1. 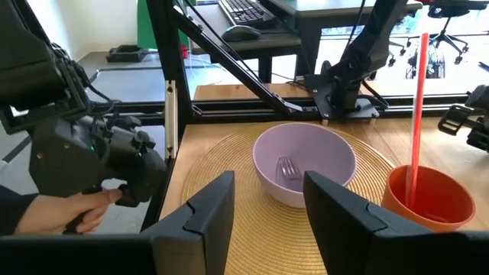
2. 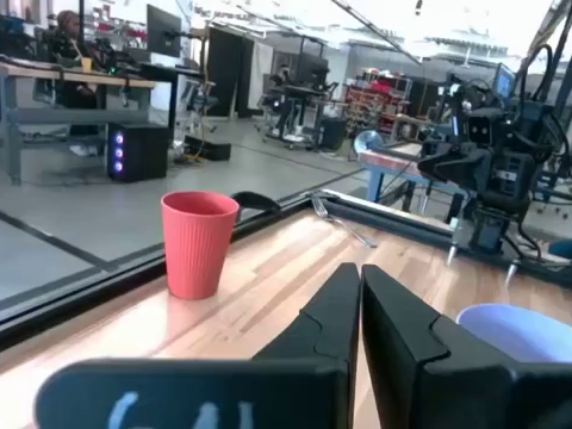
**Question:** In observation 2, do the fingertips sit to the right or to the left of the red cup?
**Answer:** Right.

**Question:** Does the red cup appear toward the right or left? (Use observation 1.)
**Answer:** Right.

